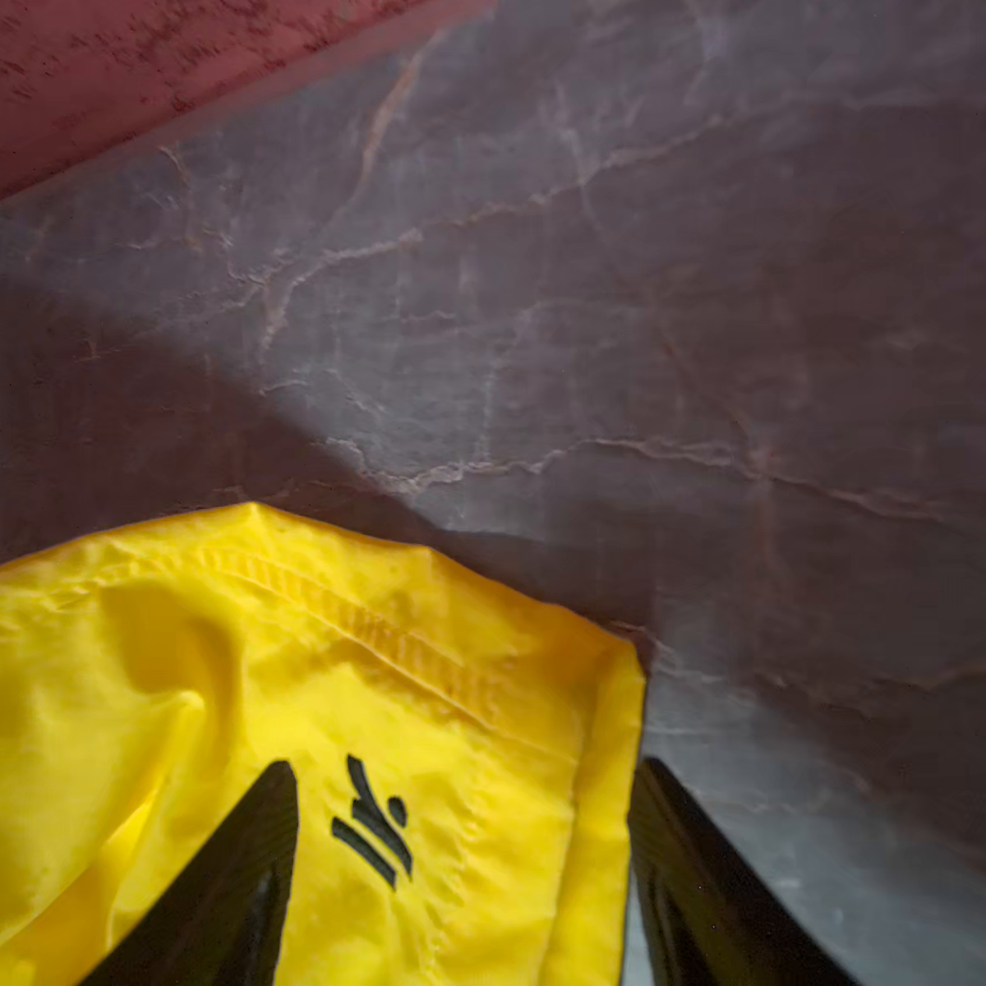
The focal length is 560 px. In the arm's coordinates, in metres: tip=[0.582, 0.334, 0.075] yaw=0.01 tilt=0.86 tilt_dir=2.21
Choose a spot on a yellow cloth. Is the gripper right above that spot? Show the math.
Yellow cloth: at (18, 725)
Where the gripper would land: (530, 753)
Error right in the picture ~ -0.127 m
Error up in the picture ~ 0.000 m
Picture right, in the arm's axes = (cos(yaw), sin(yaw)) = (cos(0.01), sin(0.01)) = (1.000, 0.010)
Picture up, in the arm's axes = (-sin(yaw), cos(yaw)) = (-0.010, 1.000)
Move = error right * picture right + error up * picture up = -0.127 * (1.000, 0.010) + 0.000 * (-0.010, 1.000) = (-0.127, -0.001) m
New position = tip + move = (0.582, 0.334) + (-0.127, -0.001) = (0.455, 0.333) m
Distance to move = sqrt((-0.127)**2 + (-0.001)**2) = 0.127 m
Lined up (within 0.02 m)? 0.127 >= 0.02, so no
